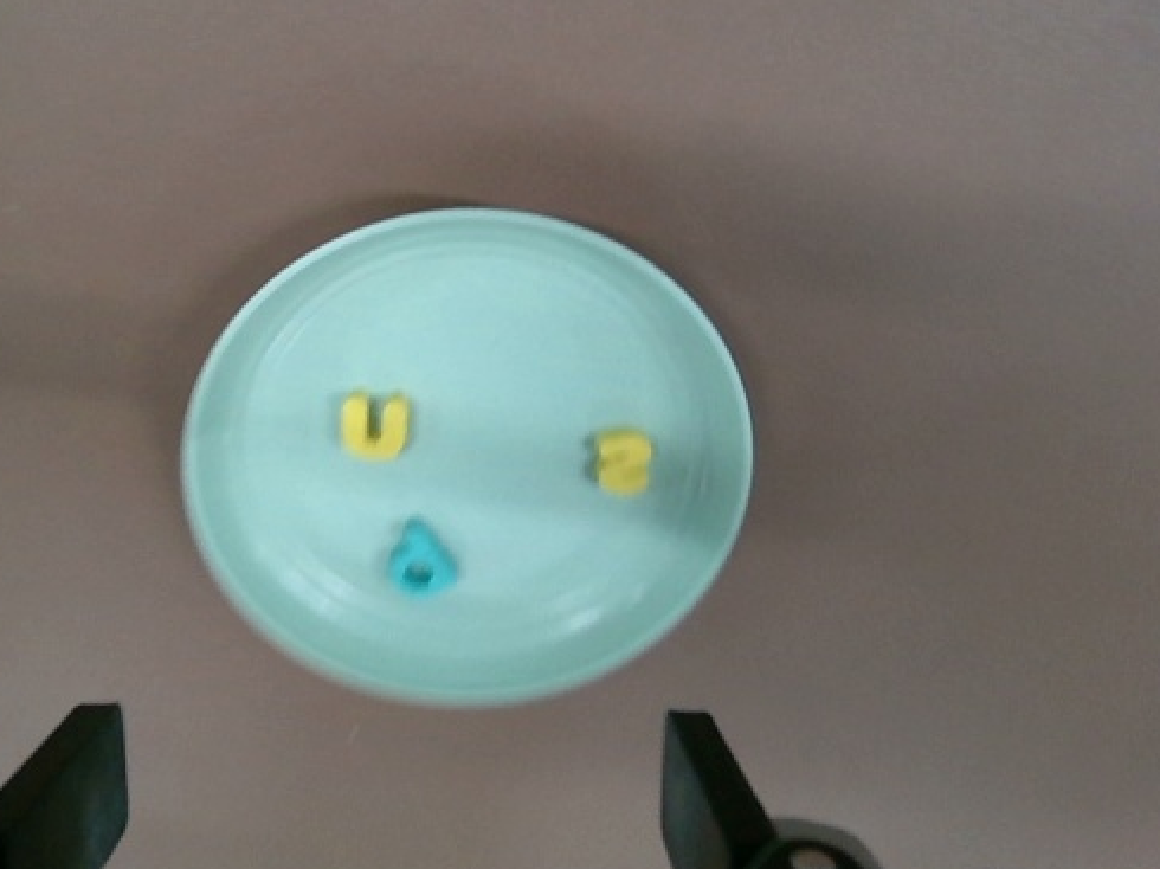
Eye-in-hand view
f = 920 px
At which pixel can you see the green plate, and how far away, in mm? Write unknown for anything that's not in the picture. (x=469, y=299), 316 mm
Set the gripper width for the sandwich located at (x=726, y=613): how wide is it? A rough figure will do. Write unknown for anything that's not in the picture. unknown
